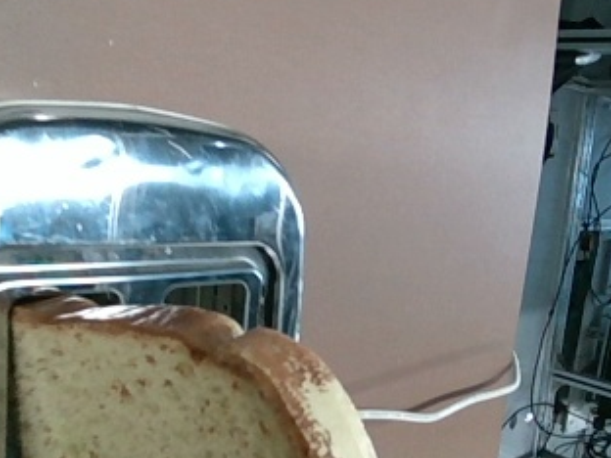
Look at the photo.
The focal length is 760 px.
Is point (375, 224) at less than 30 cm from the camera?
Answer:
No.
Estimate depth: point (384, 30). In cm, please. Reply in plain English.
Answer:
Its depth is about 58.4 cm.
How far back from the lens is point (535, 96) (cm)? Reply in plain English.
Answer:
Estimated at 74.9 cm.
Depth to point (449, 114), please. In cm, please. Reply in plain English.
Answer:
Around 65.4 cm.
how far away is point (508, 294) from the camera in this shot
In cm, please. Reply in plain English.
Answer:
Point (508, 294) sits about 76.6 cm away.
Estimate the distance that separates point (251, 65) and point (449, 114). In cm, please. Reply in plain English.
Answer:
Around 22.0 cm.
